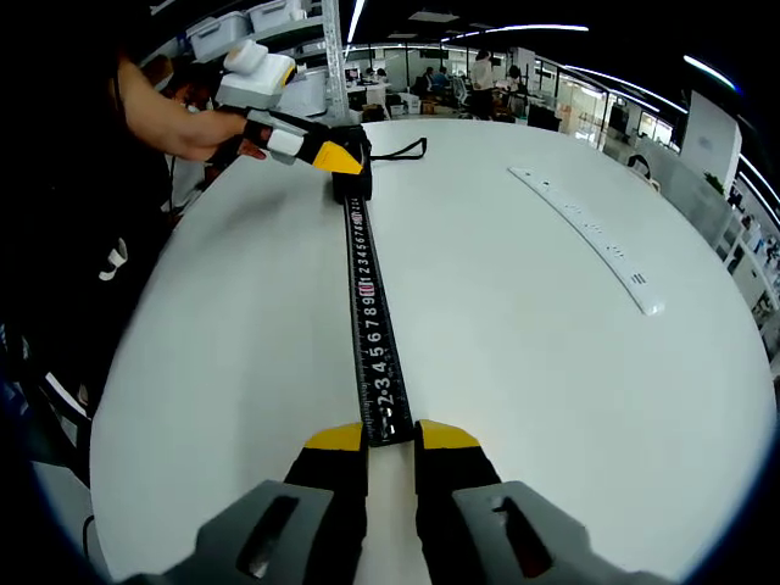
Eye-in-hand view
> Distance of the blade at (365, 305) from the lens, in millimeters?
167 millimeters
